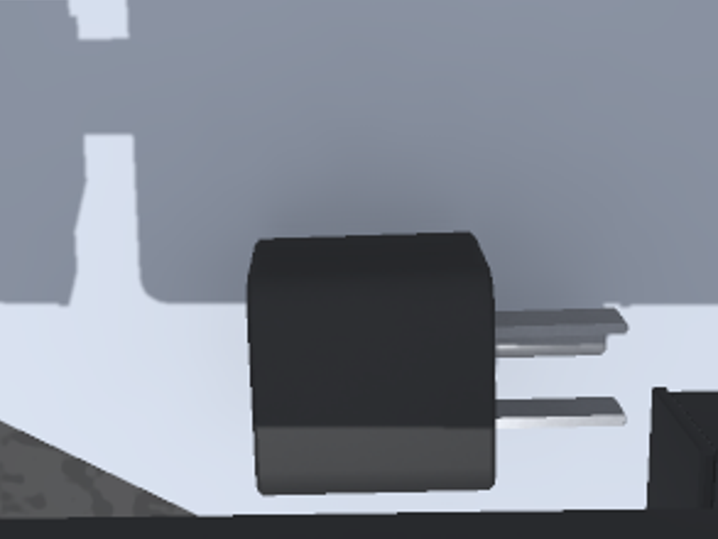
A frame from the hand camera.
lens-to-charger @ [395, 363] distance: 15.6 cm
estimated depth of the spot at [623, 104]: 17.3 cm
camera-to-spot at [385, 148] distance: 17.4 cm
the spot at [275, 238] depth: 17.3 cm
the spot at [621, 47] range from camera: 17.1 cm
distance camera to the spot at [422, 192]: 17.6 cm
